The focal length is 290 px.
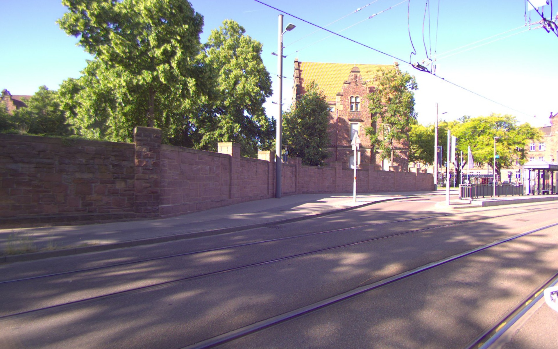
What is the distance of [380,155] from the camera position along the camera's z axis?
44316 millimetres

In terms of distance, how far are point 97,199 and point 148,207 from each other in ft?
4.49

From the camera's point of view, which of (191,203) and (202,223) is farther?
(191,203)

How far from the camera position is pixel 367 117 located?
143 ft

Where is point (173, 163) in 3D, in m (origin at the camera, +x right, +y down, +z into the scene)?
(-3.65, -0.43, 9.74)

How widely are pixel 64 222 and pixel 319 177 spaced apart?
17759mm

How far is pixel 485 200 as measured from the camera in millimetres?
17353

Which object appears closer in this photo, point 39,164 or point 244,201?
point 39,164

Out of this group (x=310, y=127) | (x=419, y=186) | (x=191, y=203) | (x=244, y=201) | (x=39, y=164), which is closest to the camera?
(x=39, y=164)

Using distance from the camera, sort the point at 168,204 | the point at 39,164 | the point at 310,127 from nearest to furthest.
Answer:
1. the point at 39,164
2. the point at 168,204
3. the point at 310,127

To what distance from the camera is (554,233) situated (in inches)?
316

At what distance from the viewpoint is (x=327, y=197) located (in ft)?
57.0

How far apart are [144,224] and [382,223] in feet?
24.3

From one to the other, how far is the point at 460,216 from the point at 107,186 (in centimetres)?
1261

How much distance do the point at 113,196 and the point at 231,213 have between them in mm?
3644

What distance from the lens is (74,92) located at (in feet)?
51.2

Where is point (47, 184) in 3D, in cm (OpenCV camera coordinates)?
(-623, 20, 763)

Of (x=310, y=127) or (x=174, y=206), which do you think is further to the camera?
(x=310, y=127)

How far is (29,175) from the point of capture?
745 cm

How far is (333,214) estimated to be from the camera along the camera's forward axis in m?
11.6

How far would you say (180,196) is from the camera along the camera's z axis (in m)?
10.0

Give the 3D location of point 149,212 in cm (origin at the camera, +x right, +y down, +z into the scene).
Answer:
(-410, 108, 893)

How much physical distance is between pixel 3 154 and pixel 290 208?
907 centimetres
